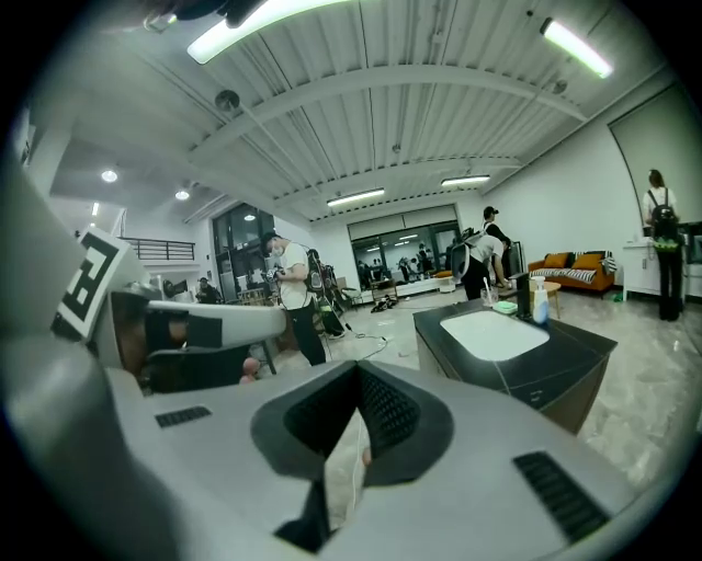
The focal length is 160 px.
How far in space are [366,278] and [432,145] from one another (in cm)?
364.8

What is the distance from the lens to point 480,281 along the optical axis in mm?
1661

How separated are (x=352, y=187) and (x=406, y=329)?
9.735 feet

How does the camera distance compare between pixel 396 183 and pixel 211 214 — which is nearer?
pixel 396 183

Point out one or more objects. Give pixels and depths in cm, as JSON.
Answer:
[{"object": "cup", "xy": [487, 293], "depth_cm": 75.3}]

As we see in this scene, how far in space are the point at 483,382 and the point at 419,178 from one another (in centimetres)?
413.4

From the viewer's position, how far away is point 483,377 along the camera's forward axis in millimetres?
308

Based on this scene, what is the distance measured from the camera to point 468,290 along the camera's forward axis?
1.813 meters

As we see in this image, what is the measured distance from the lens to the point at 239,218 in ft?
18.123

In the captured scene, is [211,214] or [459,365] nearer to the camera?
[459,365]

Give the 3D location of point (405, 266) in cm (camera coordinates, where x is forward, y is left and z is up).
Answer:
(475.8, -138.5, 37.8)

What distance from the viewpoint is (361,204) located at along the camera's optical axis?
4.391 metres

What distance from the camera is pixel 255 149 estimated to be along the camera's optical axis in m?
1.599

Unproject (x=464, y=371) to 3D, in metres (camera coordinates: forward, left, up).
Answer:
(0.352, -0.274, -0.238)

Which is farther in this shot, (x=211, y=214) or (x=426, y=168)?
(x=211, y=214)

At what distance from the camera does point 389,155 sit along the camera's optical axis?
2.343 m

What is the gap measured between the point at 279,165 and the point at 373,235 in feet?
10.398

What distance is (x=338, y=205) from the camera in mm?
4126
